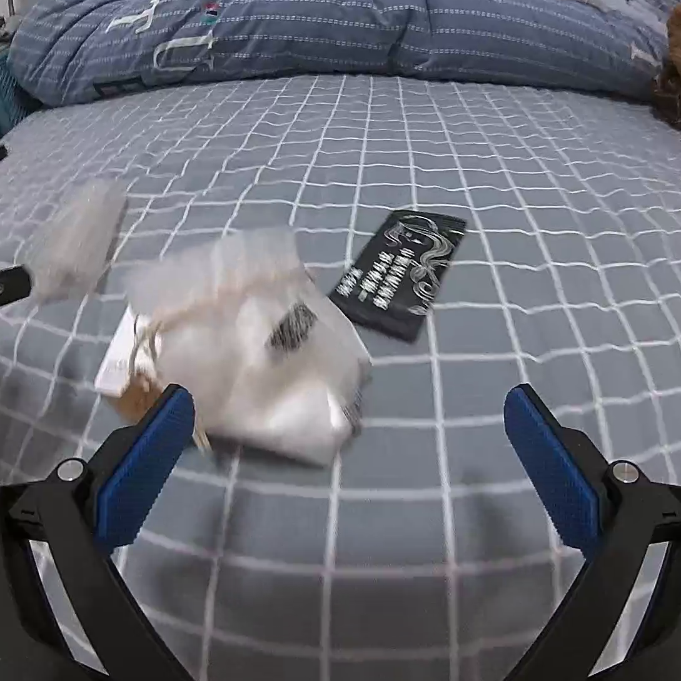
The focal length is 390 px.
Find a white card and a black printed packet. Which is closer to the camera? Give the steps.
White card: at (117, 358), depth ≈ 16.6 cm
Black printed packet: at (400, 276), depth ≈ 24.3 cm
Comparison: 16.6 < 24.3
Answer: white card
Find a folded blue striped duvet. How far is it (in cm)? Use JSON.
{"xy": [331, 19], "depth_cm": 55.6}
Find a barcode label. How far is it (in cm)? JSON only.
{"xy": [293, 327], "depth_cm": 15.8}
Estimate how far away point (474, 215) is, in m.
0.303
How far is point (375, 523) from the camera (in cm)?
14.2
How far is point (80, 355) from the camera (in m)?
0.210
